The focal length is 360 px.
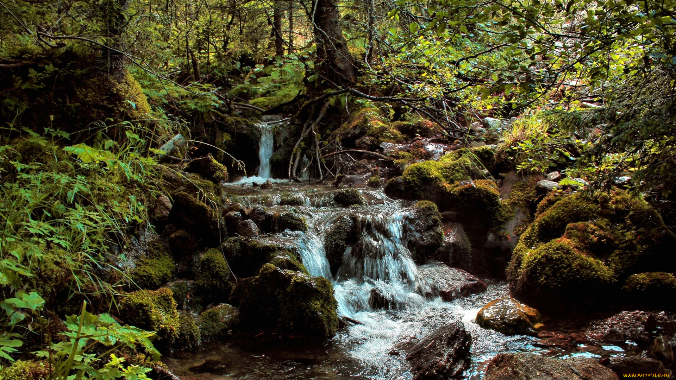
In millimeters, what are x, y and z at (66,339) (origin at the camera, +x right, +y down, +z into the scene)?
(-1945, 1073, 2609)

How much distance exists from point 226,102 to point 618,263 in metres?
8.68

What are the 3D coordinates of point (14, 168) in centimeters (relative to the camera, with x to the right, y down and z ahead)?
(-308, -21, 347)

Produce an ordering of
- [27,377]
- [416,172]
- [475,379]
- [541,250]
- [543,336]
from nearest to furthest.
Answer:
[27,377], [475,379], [543,336], [541,250], [416,172]

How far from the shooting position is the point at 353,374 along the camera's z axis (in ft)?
11.3

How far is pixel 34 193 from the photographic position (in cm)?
287

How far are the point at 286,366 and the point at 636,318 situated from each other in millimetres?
3877

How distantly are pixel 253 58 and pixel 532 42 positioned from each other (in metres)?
9.06

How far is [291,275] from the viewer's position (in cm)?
434

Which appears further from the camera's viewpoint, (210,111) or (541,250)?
(210,111)

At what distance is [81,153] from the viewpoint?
2.63 metres

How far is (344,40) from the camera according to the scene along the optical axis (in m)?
9.27

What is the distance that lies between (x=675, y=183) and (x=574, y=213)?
239 cm

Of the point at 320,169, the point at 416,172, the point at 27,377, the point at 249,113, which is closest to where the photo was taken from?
the point at 27,377

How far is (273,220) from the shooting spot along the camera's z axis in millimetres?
5844

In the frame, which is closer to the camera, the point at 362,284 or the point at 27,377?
the point at 27,377

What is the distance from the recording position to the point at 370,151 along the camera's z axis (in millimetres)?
9352

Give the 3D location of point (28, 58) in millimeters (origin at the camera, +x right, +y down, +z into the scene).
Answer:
(-3751, -1597, 4414)

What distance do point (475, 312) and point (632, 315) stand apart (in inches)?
66.3

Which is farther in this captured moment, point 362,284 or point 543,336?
point 362,284

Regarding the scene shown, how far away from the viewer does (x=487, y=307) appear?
4.64 metres

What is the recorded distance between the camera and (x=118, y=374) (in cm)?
198

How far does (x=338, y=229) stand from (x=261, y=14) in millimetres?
7295
